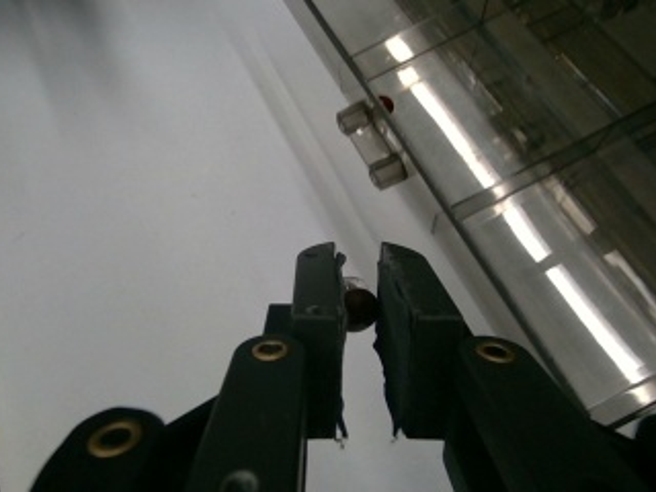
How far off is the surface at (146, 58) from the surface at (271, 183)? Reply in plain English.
Straight line: 11.5 cm.
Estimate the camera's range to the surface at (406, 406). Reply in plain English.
It's 7.6 cm away.
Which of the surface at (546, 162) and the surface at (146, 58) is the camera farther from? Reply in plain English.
Looks like the surface at (146, 58).
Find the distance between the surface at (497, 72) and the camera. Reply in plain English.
Somewhere near 20.5 cm.
